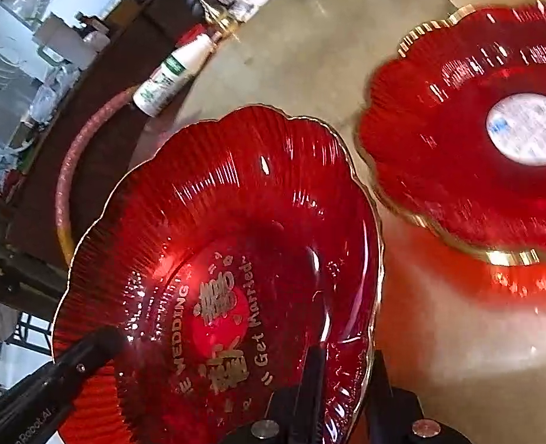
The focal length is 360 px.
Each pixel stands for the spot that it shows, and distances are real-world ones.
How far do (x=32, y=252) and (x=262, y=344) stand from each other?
110.6 centimetres

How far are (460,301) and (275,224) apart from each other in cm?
9.9

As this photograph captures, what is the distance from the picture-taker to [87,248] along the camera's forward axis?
0.207 meters

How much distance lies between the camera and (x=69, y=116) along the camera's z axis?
1.012 metres

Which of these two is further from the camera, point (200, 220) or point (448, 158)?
point (200, 220)

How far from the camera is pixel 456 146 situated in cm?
15.3

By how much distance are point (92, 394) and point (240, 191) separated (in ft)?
0.479

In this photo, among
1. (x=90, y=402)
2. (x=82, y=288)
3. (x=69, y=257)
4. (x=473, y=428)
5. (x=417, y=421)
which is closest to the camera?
(x=417, y=421)

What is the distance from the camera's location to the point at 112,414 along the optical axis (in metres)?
0.175

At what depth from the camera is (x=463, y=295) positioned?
15.3 cm

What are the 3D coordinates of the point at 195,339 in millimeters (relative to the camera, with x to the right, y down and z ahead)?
(-43, 61, 183)

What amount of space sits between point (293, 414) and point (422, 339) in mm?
102

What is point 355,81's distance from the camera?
0.275m

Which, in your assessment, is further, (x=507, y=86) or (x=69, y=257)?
(x=69, y=257)

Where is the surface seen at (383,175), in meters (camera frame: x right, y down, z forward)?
(0.044, -0.019, 0.140)

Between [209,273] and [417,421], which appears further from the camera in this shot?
[209,273]

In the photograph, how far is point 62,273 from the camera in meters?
1.027

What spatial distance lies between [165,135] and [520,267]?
40.8 cm

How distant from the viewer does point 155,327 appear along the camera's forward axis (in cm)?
20.1

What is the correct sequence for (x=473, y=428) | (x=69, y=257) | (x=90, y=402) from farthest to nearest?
(x=69, y=257) > (x=90, y=402) > (x=473, y=428)

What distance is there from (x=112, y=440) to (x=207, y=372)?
75 millimetres

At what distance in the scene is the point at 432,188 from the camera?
0.133 meters

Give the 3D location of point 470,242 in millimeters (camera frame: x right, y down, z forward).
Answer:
(62, 6, 103)
